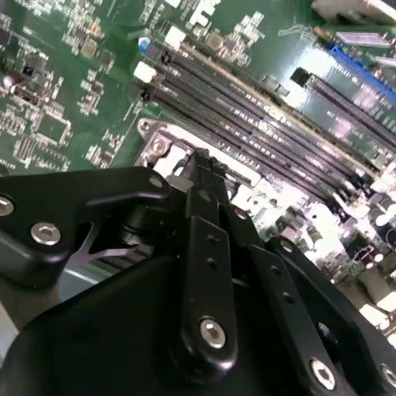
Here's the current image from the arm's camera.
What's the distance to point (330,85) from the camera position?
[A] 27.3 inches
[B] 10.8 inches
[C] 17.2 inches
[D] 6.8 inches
[D] 6.8 inches
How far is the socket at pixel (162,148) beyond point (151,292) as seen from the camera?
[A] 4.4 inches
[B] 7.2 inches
[A] 4.4 inches
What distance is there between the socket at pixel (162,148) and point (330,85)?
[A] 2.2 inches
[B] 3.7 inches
[B] 3.7 inches
